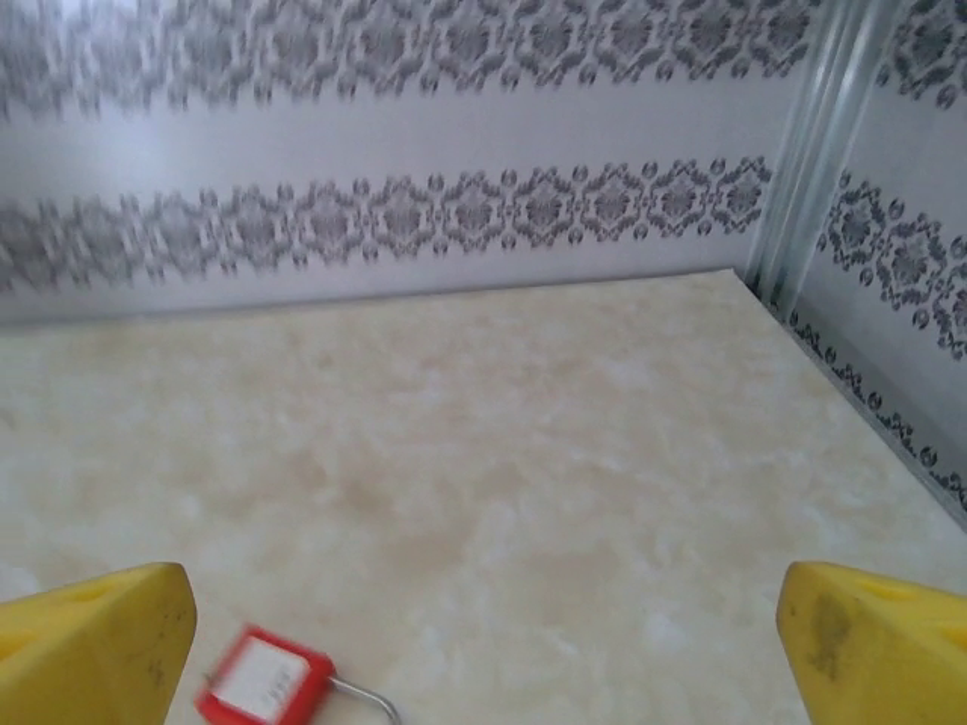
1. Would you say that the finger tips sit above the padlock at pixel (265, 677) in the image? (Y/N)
Y.
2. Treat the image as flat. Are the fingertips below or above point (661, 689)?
Above.
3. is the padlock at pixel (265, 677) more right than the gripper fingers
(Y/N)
N.
